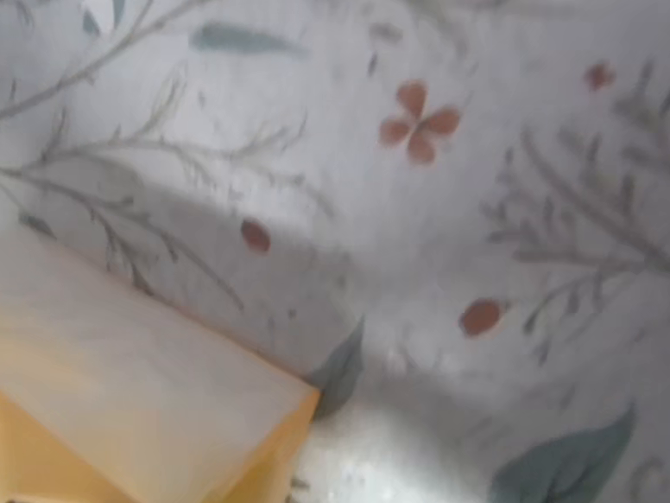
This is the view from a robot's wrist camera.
Quick one: point (632,301) or point (196,173), which is farther out from the camera? -> point (196,173)
For point (224,257) and point (537,359), which is farther from the camera? -> point (224,257)
Could you tell me how far apart point (646,351) and point (403,232) really are? (Unit: millimetres) -> 45
I want to know how far point (641,298) is from the camera. (Unit: millimetres) -> 105
What's the range from the camera to point (646,351)? (Unit: millimetres) -> 106
Report the depth value at point (403,232). (Unit: millimetres) -> 118
